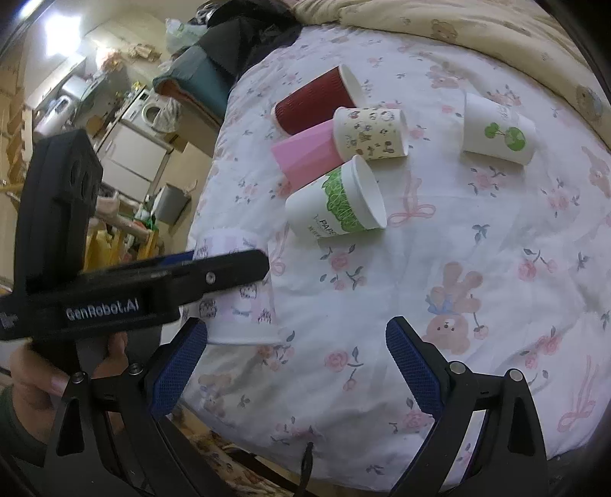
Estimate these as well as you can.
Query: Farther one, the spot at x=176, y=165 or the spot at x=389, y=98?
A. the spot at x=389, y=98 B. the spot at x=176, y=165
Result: B
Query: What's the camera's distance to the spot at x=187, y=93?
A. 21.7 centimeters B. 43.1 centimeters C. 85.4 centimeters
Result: B
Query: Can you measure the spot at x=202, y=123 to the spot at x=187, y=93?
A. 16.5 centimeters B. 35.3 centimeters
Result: B
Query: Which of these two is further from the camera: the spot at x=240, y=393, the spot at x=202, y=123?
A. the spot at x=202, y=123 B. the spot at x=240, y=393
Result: A
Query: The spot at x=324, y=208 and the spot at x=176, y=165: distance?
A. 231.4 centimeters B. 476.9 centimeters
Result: A
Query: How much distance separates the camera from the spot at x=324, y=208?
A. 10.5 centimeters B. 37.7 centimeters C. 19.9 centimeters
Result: C
